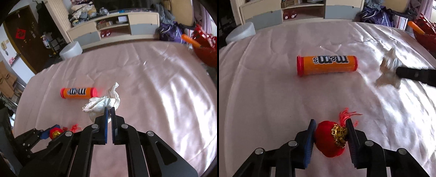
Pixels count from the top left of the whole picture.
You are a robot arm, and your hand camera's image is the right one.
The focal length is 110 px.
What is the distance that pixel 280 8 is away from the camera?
0.950 m

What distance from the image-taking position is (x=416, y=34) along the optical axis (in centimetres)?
34.4

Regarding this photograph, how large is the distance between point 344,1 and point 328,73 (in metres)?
1.331

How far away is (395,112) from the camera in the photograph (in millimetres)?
150

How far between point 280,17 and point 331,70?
1.300 meters

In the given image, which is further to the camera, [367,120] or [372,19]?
[372,19]

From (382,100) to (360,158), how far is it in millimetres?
123

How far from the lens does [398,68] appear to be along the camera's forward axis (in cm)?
13.2

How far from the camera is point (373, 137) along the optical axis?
126mm

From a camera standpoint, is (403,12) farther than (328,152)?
Yes

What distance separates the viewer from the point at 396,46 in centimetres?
27.6

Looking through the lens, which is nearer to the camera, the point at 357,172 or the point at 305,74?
the point at 357,172

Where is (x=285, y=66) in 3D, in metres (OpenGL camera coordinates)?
(-0.076, 0.041, -0.194)

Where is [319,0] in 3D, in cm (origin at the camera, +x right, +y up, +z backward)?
(-10.6, 102.5, -102.9)

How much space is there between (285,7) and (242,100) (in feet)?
4.301

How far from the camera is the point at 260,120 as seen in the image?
0.426ft

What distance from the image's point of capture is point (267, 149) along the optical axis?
0.108 metres
